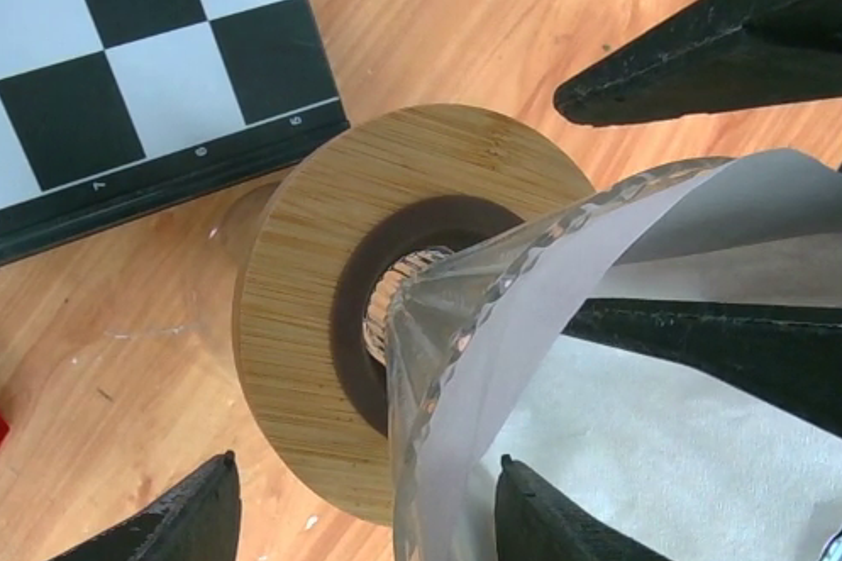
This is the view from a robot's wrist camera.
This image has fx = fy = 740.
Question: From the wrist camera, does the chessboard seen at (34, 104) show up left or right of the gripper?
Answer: In the photo, the chessboard seen at (34, 104) is found to the left of the gripper.

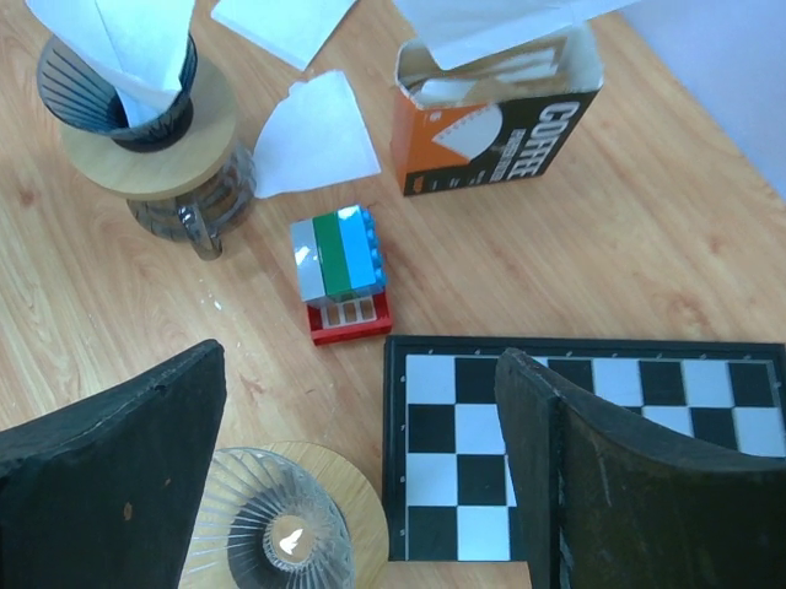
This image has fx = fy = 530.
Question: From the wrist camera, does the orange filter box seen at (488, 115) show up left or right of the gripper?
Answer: In the photo, the orange filter box seen at (488, 115) is found to the right of the gripper.

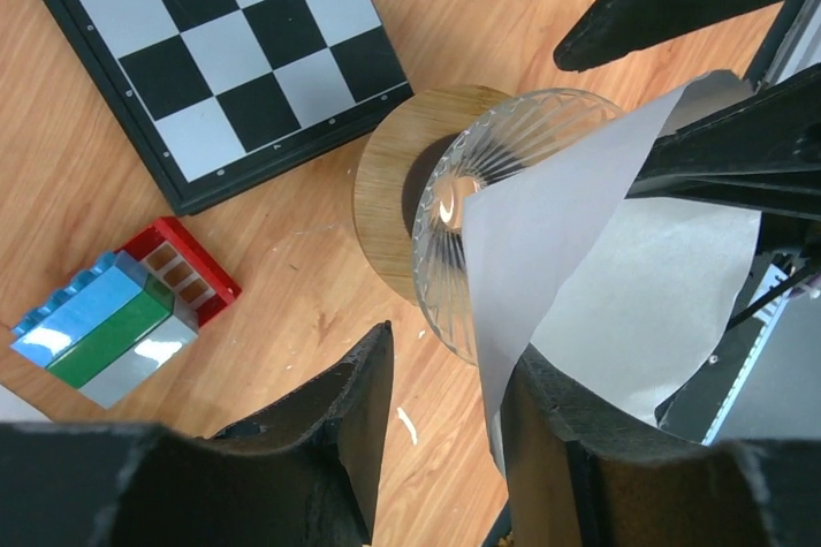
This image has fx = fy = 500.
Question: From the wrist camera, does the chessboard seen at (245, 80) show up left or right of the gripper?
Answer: In the photo, the chessboard seen at (245, 80) is found to the left of the gripper.

